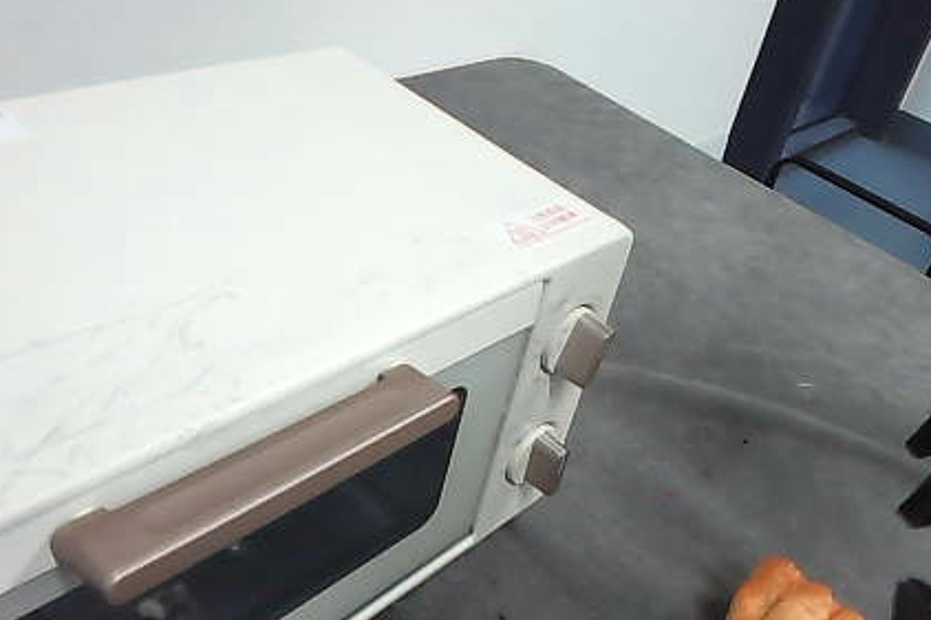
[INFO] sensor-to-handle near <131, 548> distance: 27.4 cm
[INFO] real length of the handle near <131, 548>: 13.3 cm
